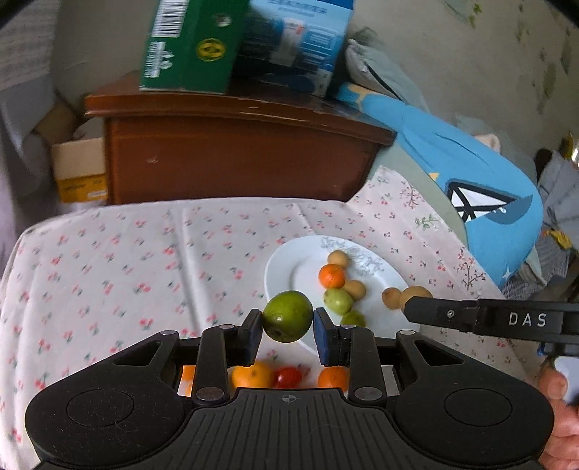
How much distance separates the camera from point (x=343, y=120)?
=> around 15 inches
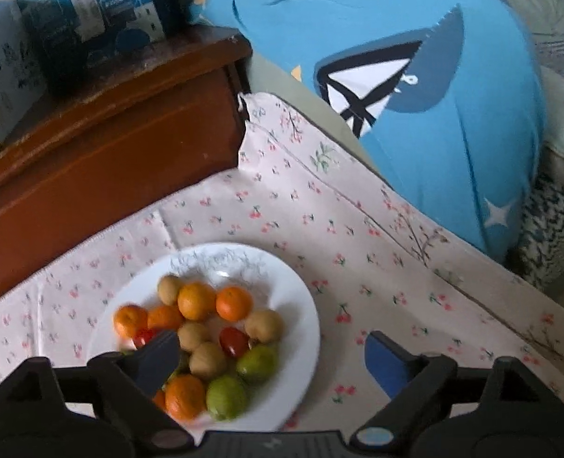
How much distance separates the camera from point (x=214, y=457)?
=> around 2 inches
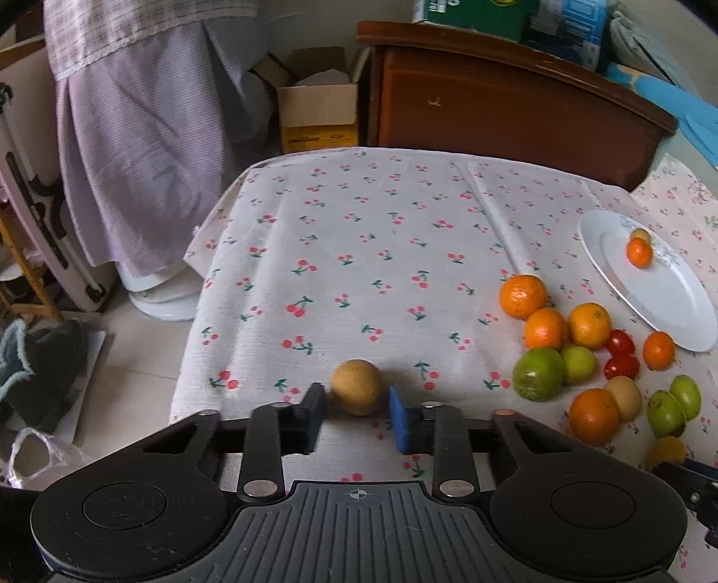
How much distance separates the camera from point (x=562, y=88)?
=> around 11 inches
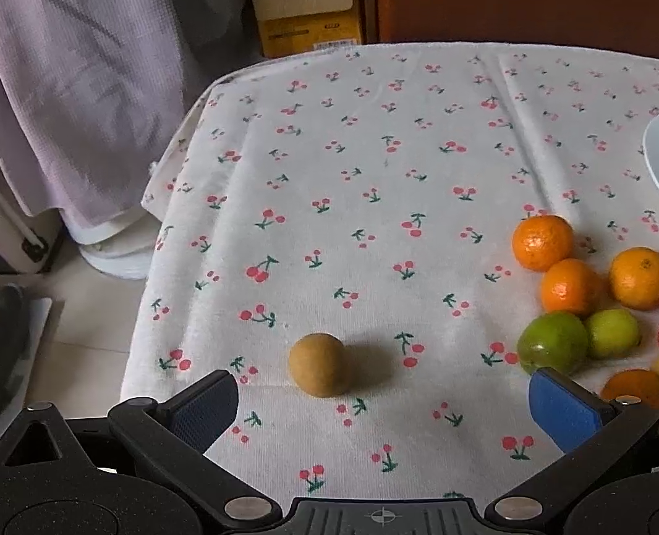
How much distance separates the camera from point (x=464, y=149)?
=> around 11 inches
